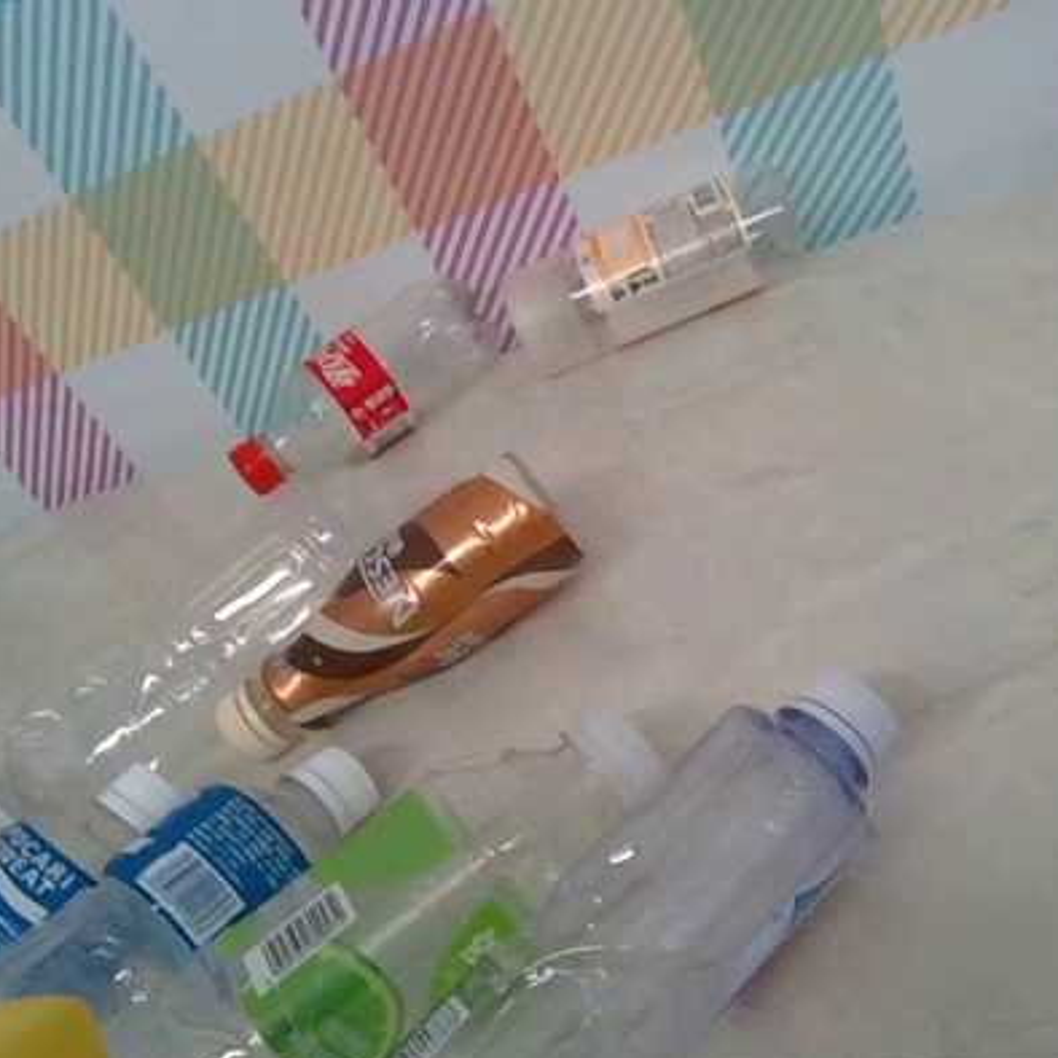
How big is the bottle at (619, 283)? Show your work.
Real size ≈ 15.4 cm
Endpoints: (513, 329), (790, 211)
Size in the image = √((790 - 513)² + (329 - 211)²) = 301 px
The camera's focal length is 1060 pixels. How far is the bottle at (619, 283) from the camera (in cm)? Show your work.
Distance = focal length · real size / size in the image = 1060 · 15.4 / 301 = 54.2 cm
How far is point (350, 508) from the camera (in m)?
0.568
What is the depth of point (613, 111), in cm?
53.8
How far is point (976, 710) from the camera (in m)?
0.334
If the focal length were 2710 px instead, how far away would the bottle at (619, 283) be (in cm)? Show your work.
Distance = focal length · real size / size in the image = 2710 · 15.4 / 301 = 138.7 cm
